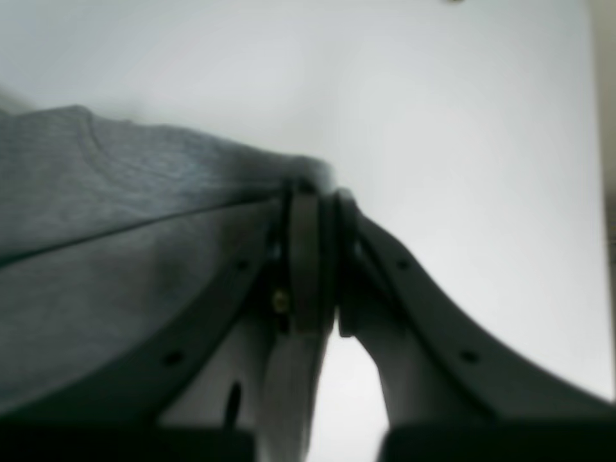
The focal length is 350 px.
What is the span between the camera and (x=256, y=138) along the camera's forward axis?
0.319 meters

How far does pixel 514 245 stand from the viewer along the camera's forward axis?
0.357m

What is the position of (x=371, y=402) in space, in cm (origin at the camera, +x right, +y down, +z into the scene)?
(5.2, 13.9, 28.3)

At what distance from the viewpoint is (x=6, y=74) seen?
0.935 ft

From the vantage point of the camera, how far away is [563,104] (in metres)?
0.432

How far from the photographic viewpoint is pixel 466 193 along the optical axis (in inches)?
14.13

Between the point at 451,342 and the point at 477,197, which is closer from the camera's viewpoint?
the point at 451,342

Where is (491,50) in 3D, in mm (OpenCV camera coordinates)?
(230, -225, 426)

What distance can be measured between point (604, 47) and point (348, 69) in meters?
0.533

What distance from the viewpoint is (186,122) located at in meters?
0.308

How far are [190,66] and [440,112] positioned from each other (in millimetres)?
258

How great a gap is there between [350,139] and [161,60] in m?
0.185

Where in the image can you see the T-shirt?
(73,212)

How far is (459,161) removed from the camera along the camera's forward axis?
0.368 meters

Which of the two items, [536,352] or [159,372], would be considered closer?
[159,372]

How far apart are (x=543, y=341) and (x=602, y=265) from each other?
0.130 metres

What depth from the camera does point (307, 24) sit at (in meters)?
0.371

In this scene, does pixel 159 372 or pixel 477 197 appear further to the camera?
pixel 477 197
